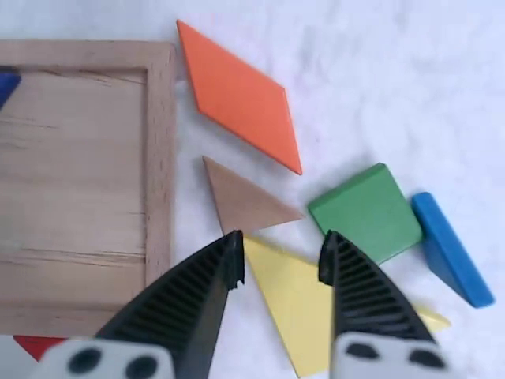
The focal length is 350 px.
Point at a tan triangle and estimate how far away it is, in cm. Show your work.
Position in the image: (245, 207)
Endpoints: (224, 233), (254, 184)
Size in the image = √((254 - 224)² + (233 - 184)²) = 57 px
Real size ≈ 2.3 cm
Distance = focal length × real size / size in the image = 350 × 2.3 / 57 = 14.1 cm
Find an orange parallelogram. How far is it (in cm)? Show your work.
Position in the image: (241, 95)
Endpoints: (221, 125), (257, 70)
Size in the image = √((257 - 221)² + (125 - 70)²) = 66 px
Real size ≈ 2.5 cm
Distance = focal length × real size / size in the image = 350 × 2.5 / 66 = 13.3 cm
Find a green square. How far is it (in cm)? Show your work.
Position in the image: (367, 212)
Endpoints: (344, 182), (388, 259)
Size in the image = √((388 - 344)² + (259 - 182)²) = 89 px
Real size ≈ 3.6 cm
Distance = focal length × real size / size in the image = 350 × 3.6 / 89 = 14.2 cm
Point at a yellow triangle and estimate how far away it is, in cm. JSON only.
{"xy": [296, 309], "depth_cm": 15.1}
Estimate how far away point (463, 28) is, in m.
0.140
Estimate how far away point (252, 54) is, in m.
0.142
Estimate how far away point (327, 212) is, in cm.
14.3
